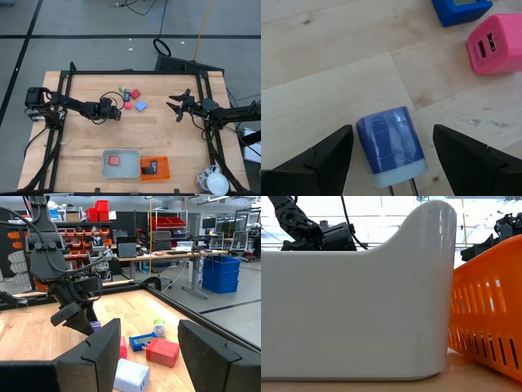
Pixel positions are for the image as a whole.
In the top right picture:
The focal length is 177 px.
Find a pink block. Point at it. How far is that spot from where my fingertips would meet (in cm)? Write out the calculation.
Where the fingertips would meet: at (392, 130), depth ≈ 11.0 cm
Pink block: at (505, 35), depth ≈ 10.6 cm
Forward = object depth - fingertip depth = 10.6 - 11.0 = -0.4 cm
Right of the fingertips ≈ 6.8 cm
Down from the fingertips ≈ -5.8 cm
Distance = sqrt(forward^2 + right^2 + down^2) = sqrt((-0.4)^2 + 6.8^2 + (-5.8)^2) = 8.9 cm
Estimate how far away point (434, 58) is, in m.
0.132
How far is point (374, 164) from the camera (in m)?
0.094
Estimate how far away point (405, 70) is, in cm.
12.7
